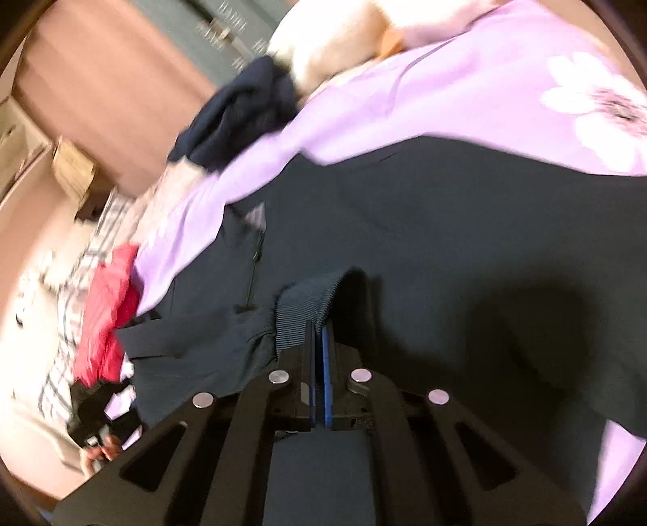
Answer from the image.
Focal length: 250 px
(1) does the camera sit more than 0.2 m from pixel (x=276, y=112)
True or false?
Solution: true
